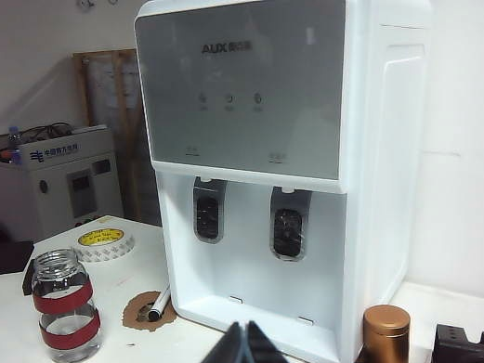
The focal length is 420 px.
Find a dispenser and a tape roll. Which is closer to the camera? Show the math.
Dispenser: at (282, 104), depth ≈ 37.3 cm
Tape roll: at (101, 245), depth ≈ 75.9 cm
Compare the depths: 37.3 < 75.9
Answer: dispenser
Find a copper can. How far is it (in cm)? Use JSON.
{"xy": [385, 325], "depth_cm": 43.8}
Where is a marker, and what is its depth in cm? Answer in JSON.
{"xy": [154, 315], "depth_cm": 57.6}
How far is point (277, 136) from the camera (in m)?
0.386
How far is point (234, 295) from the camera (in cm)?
57.2
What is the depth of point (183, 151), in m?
0.454
